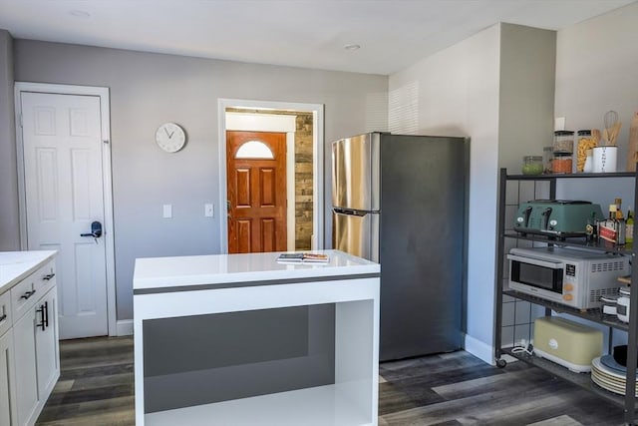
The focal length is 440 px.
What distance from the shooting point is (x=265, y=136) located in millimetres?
5652

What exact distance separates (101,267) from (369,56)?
9.68 feet

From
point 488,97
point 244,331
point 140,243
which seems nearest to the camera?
point 244,331

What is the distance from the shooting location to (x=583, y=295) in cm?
262

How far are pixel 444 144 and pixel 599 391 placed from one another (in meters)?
1.88

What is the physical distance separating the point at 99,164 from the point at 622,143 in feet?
12.8

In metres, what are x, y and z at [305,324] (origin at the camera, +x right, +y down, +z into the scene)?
(-0.07, 0.61, 2.40)

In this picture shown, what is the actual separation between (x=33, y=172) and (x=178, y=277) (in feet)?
8.26

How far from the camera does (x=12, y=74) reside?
11.3 ft

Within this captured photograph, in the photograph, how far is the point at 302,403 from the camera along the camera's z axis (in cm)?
233

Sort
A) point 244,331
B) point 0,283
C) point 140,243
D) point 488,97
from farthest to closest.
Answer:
point 140,243 → point 488,97 → point 244,331 → point 0,283

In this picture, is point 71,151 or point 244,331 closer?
point 244,331

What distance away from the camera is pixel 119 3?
2746 mm

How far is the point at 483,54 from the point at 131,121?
2.90m

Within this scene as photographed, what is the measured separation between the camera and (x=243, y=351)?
2.28 metres

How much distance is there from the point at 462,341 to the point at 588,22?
2.51 m

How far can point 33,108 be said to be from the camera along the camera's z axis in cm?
353

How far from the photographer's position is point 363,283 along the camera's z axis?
2.13 m

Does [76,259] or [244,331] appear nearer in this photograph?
[244,331]

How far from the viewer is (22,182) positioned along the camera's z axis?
3.52 meters

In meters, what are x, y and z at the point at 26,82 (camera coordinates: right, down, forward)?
(-2.32, -1.03, 3.49)

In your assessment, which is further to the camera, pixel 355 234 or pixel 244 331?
pixel 355 234

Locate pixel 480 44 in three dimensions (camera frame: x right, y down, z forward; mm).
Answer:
(1213, -1261, 3295)
